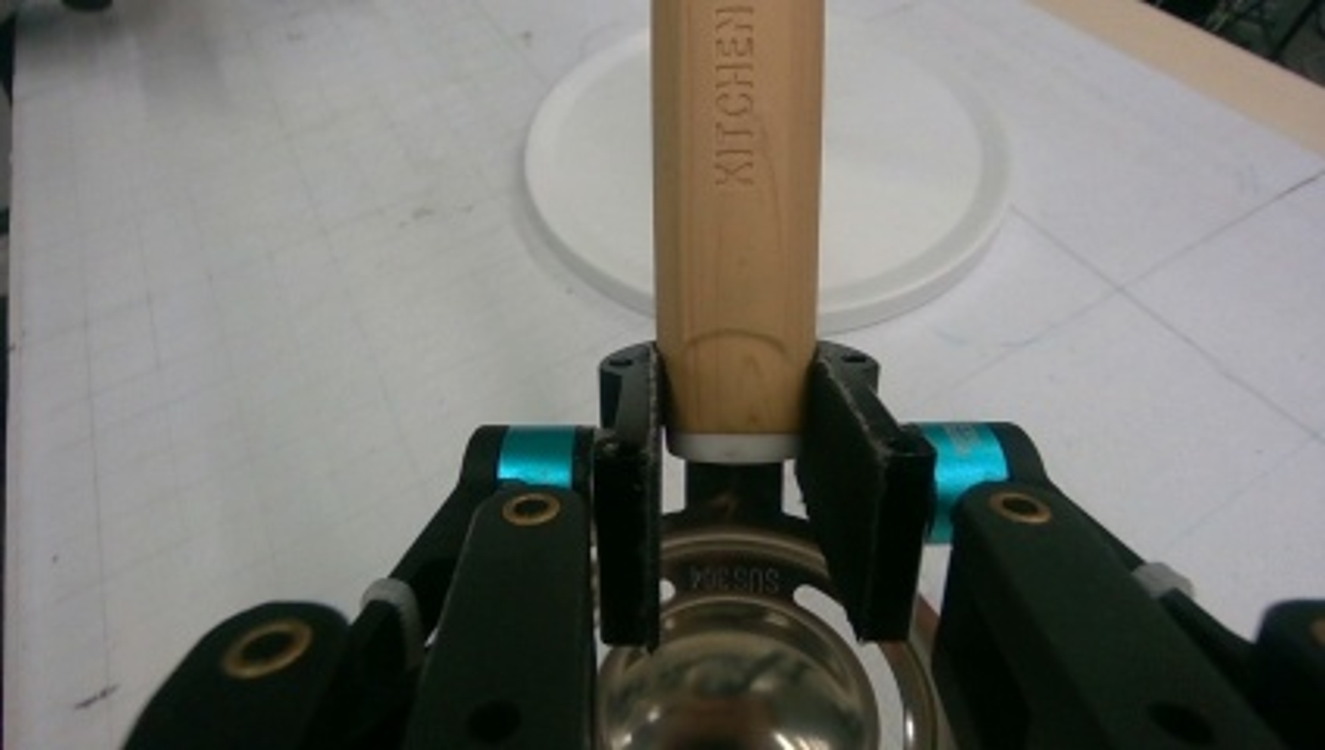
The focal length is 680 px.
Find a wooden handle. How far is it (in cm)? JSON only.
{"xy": [739, 48], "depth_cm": 9.1}
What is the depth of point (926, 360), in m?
0.234
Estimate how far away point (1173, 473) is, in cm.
20.4
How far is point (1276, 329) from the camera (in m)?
0.233
